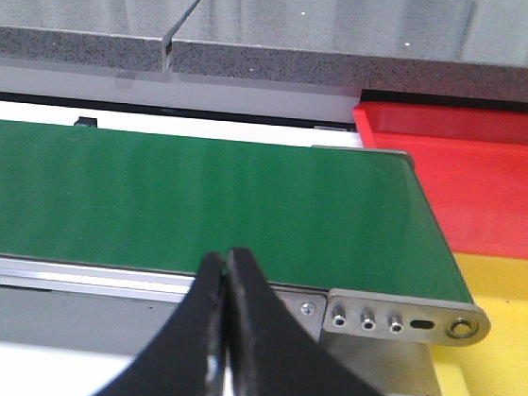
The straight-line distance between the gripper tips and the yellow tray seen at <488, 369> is 247 mm.
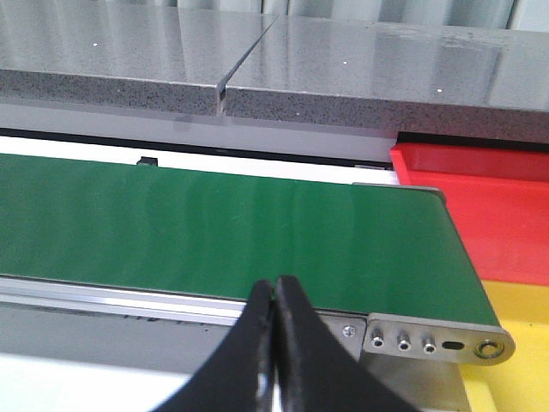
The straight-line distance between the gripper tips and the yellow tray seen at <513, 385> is 247 mm.
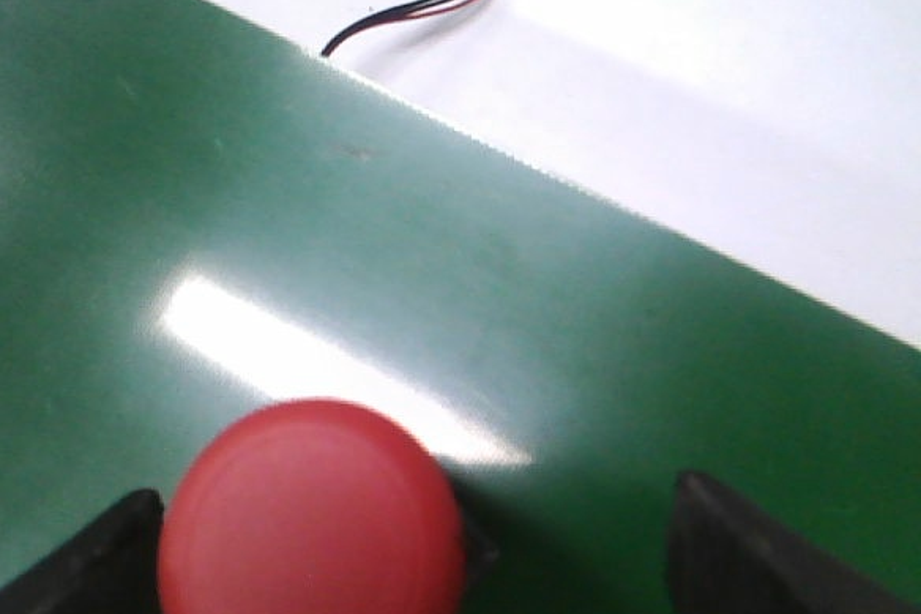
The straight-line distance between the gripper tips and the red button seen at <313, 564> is 32 mm.
